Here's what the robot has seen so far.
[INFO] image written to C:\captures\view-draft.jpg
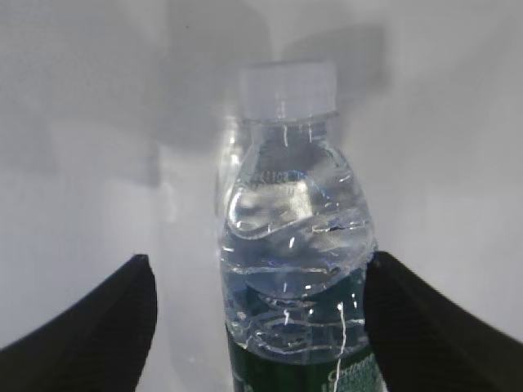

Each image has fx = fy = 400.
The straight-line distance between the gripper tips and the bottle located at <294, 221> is 2 centimetres.
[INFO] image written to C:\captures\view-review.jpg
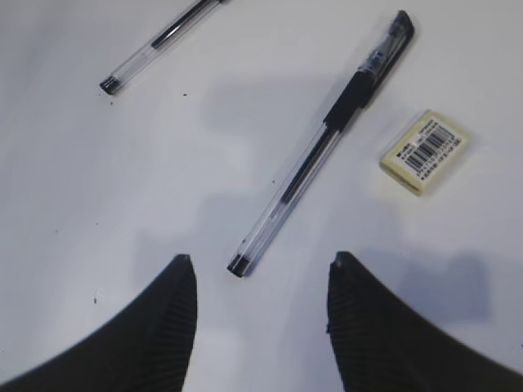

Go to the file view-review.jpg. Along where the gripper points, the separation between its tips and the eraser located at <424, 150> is 6 centimetres.
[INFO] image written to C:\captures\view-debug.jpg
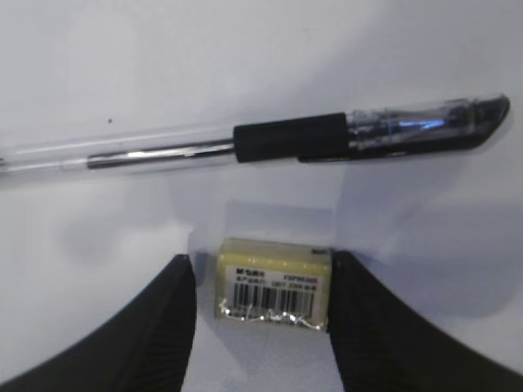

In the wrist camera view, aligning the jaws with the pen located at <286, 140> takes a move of 1 centimetre to the right and 4 centimetres up.
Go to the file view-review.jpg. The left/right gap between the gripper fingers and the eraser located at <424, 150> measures 7 centimetres to the right.
